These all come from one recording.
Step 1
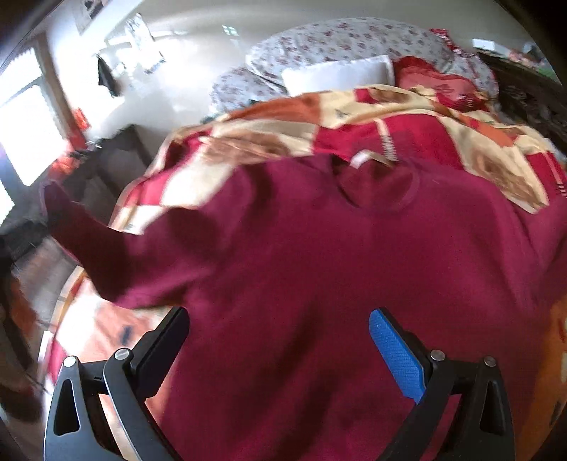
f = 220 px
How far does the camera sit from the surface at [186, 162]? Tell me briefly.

Looks like 41.0 cm.

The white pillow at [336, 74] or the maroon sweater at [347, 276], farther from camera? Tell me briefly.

It would be the white pillow.

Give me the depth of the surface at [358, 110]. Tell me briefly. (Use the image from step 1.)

37.3 cm or so.

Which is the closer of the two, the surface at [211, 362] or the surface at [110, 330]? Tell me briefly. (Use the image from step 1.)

The surface at [211, 362] is nearer.

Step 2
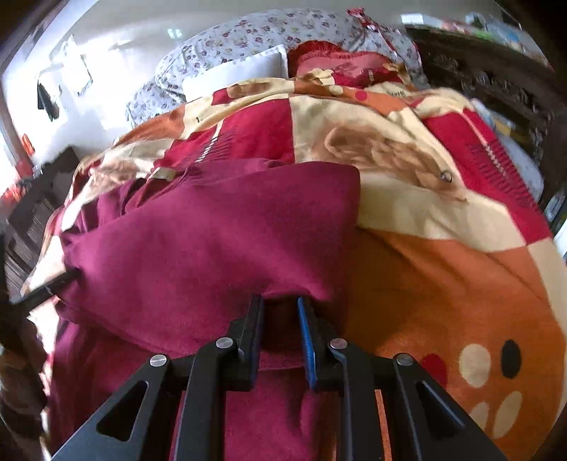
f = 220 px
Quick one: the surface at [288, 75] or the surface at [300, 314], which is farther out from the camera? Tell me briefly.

Farther: the surface at [288, 75]

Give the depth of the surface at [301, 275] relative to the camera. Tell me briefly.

I'd say 11.1 cm.

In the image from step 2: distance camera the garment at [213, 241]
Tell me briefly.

The camera is 12.8 cm from the garment at [213, 241].

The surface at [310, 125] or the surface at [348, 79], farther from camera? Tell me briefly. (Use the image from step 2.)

Farther: the surface at [348, 79]

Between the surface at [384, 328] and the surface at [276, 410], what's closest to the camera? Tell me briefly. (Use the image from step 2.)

The surface at [276, 410] is nearer the lens.

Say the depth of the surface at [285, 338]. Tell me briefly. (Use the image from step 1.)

Approximately 16.2 cm.

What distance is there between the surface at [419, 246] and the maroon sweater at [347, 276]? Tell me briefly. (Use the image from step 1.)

They're about 6.6 cm apart.

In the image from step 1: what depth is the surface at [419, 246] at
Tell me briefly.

It's 15.0 cm away.

